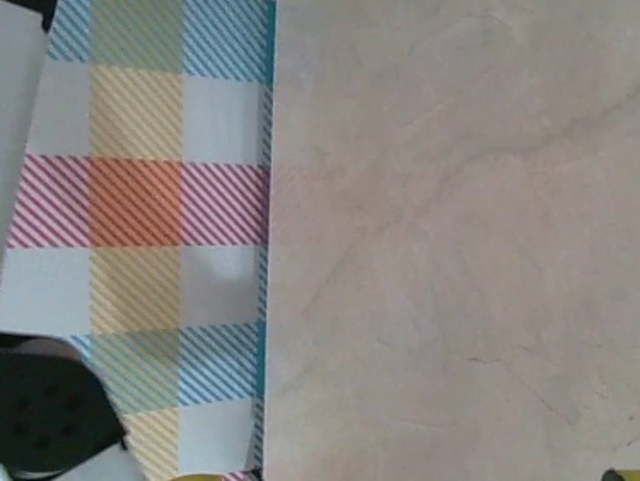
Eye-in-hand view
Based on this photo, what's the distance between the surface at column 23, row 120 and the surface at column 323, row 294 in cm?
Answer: 27.8
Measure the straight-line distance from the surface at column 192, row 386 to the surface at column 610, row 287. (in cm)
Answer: 53.0
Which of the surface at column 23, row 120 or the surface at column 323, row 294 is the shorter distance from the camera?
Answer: surface at column 23, row 120
